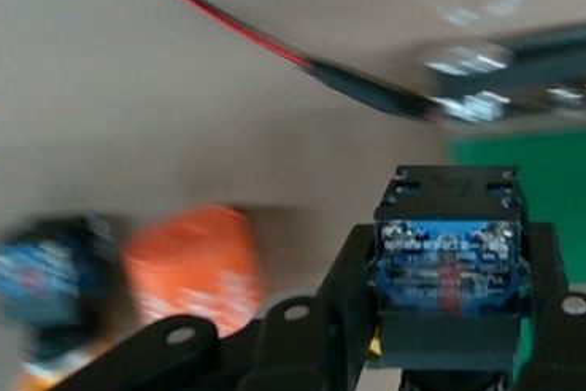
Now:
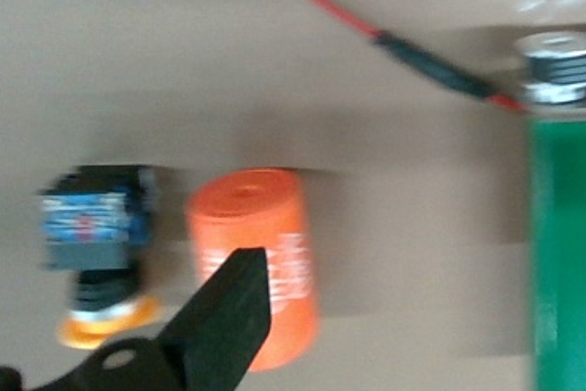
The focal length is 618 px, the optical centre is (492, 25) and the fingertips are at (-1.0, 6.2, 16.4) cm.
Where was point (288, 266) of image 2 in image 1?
[232, 307]
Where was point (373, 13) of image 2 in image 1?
[299, 38]
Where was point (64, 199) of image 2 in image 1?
[5, 254]
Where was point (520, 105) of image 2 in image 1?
[444, 123]
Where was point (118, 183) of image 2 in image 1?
[62, 234]
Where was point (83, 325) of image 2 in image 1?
[38, 378]
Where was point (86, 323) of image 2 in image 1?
[41, 376]
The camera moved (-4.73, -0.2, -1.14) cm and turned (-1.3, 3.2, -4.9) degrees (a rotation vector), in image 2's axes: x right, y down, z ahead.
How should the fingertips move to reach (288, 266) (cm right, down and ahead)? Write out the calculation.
Same point in image 1: (232, 307)
Lens distortion: small
Corrected for the turn = (232, 307) rotated by (1.3, -3.2, 4.9) degrees = (170, 272)
Parallax in x = 170 - 288 = -118 px
Pixels from centre = 170 - 492 = -322 px
Depth = (focal length × move right - pixels from centre × move ahead) / parallax = (618 × (-4.73) - (-322) × (-1.14)) / (-118) = (-2923.14 - 367.08) / (-118) = -3290.22 / (-118) = 27.9 cm
Right of the camera ≈ -9.3 cm
Down from the camera ≈ 11.0 cm
Offset = (right, down, depth) - fingertips = (-9.3, 11.0, 27.9) - (-1.0, 6.2, 16.4) = (-8.3, 4.8, 11.5) cm
If I closed now, would that point be between the fingertips? no
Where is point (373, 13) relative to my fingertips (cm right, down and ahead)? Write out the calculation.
Same point in image 1: (299, 38)
Lens distortion: small
Corrected for the turn = (299, 38) rotated by (1.3, -3.2, 4.9) degrees = (261, 6)
Parallax in x = 261 - 373 = -112 px
Pixels from centre = 261 - 492 = -231 px
Depth = (focal length × move right - pixels from centre × move ahead) / parallax = (618 × (-4.73) - (-231) × (-1.14)) / (-112) = (-2923.14 - 263.34) / (-112) = -3186.48 / (-112) = 28.5 cm
Right of the camera = (x - centre x) × depth / focal length = (373 - 492) × 28.5 / 618 = -5.5 cm
Down from the camera = (y - centre y) × depth / focal length = (13 - 25) × 28.5 / 618 = -0.6 cm
Offset = (right, down, depth) - fingertips = (-5.5, -0.6, 28.5) - (-1.0, 6.2, 16.4) = (-4.5, -6.8, 12.1) cm
If I closed now, would that point be between the fingertips? no
